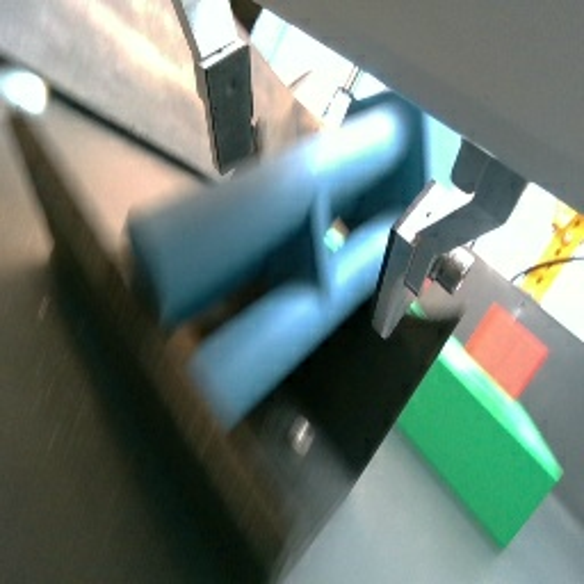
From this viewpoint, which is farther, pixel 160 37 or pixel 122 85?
pixel 160 37

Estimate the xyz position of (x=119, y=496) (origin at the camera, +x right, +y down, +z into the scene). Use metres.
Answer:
(-0.041, 0.038, 0.088)

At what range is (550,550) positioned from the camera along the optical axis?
11.23 inches

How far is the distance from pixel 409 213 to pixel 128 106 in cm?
29.0

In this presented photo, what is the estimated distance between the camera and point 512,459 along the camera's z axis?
21.6 centimetres

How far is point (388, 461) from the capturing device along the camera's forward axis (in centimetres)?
20.4

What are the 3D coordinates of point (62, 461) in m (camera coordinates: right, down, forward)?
(-0.053, 0.031, 0.085)

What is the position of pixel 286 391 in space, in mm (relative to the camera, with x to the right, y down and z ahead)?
(0, 34, 163)

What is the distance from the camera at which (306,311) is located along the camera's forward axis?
0.361 ft

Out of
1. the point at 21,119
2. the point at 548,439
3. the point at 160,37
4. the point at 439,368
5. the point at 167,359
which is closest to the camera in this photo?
the point at 167,359

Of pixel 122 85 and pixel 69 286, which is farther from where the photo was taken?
pixel 122 85

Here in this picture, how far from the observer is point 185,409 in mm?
67

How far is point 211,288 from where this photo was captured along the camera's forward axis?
0.293ft

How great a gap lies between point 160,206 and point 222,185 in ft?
0.055

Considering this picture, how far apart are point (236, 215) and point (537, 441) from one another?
263 millimetres

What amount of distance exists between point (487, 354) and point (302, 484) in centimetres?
33.6

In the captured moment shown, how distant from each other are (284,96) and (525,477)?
1.797 ft

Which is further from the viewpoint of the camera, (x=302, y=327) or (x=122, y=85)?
(x=122, y=85)

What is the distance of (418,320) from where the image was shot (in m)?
0.140

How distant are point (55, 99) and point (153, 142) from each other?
86 millimetres

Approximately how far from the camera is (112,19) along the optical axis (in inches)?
12.28

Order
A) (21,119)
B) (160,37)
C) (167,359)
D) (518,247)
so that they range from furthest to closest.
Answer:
1. (518,247)
2. (160,37)
3. (21,119)
4. (167,359)

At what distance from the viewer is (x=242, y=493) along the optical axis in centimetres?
6.1
